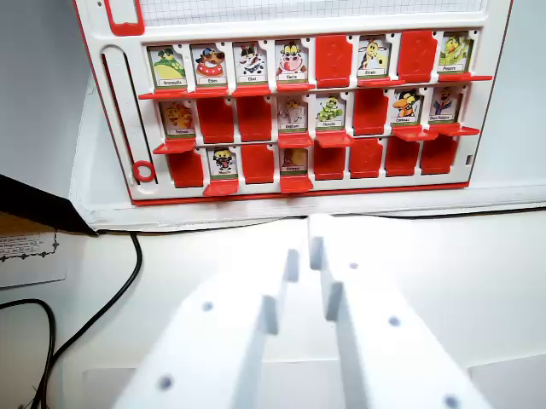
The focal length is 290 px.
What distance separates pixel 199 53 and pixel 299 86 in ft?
0.27

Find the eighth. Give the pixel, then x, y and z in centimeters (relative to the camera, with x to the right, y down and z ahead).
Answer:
[444, 104], at (14.4, -7.6, 25.2)

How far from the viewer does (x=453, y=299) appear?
26.0 cm

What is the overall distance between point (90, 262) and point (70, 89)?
0.573ft

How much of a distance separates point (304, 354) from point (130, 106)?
250mm

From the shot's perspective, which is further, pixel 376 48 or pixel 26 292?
pixel 26 292

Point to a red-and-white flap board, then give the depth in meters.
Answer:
(114,128), 0.246 meters

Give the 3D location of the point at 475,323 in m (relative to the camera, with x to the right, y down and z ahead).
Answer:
(0.171, 0.111, 0.251)

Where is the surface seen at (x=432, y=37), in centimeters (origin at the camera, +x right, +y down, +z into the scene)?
(12.0, -11.8, 22.3)

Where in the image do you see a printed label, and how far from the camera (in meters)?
[30,256], 0.279 meters

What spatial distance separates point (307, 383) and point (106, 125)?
0.32m

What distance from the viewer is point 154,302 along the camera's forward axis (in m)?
0.26

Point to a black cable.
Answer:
(104, 309)

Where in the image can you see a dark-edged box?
(34, 213)

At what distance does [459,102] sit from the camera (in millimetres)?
251

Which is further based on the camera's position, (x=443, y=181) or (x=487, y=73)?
(x=443, y=181)

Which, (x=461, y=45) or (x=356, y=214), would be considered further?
(x=356, y=214)

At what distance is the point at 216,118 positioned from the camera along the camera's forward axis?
24.7 centimetres

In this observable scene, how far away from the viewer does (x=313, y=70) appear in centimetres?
23.3

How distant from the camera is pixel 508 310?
25.5cm

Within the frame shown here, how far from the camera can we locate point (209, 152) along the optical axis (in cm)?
26.1

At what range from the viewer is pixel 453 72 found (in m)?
0.24
